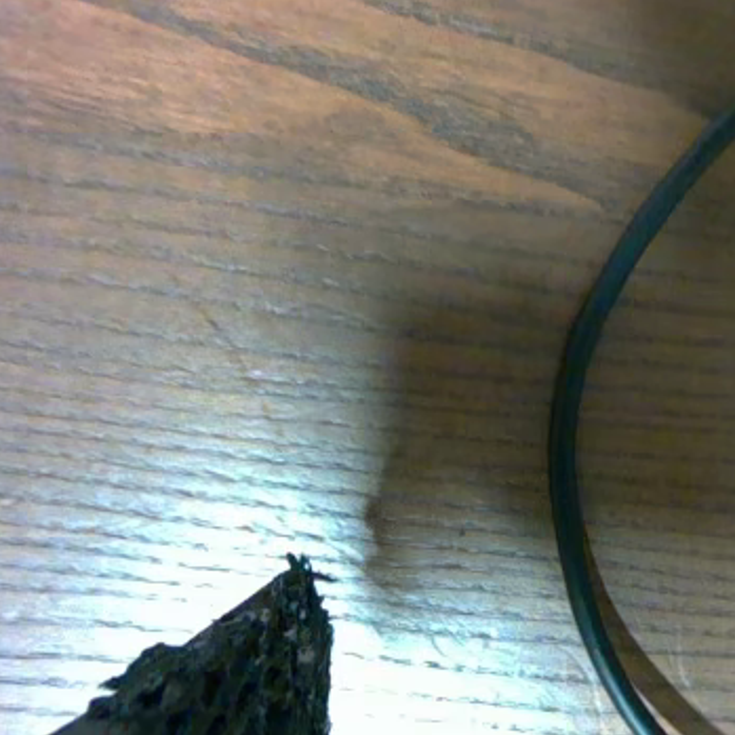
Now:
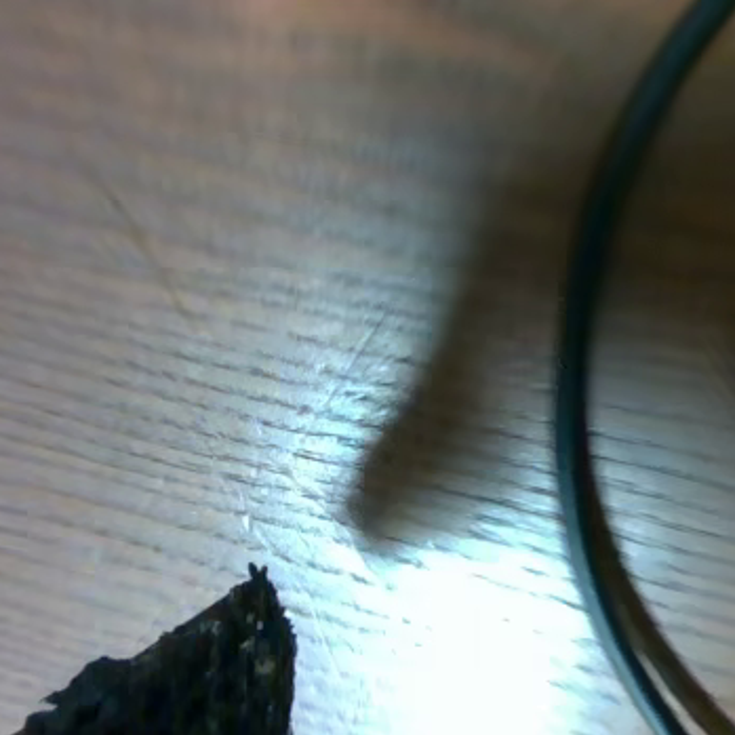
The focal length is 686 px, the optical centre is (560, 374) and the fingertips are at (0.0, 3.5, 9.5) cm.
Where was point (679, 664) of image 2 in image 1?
[665, 687]
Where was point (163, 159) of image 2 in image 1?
[260, 287]
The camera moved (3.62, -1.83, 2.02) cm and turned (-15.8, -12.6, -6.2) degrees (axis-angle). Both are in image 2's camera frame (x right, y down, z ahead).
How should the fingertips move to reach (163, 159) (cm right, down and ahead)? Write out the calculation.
Match in image 1: (260, 287)
Lens distortion: small
Corrected for the turn = (260, 287) rotated by (15.8, 12.6, 6.2) degrees = (432, 70)
Disparity in x = 432 - 163 = 269 px
Pixels from centre = 432 - 560 = -128 px
Depth = (focal length * move right - pixels from centre * move ahead) / disparity = (686 * 3.62 - (-128) * 2.02) / 269 = (2483.32 - (-258.56)) / 269 = 2741.88 / 269 = 10.2 cm
Right of the camera = (x - centre x) * depth / focal length = (163 - 560) * 10.2 / 686 = -5.9 cm
Down from the camera = (y - centre y) * depth / focal length = (159 - 374) * 10.2 / 686 = -3.2 cm
Offset = (right, down, depth) - fingertips = (-5.9, -3.2, 10.2) - (0.0, 3.5, 9.5) = (-5.9, -6.7, 0.7) cm
If I closed now, would that point be between the fingertips? no
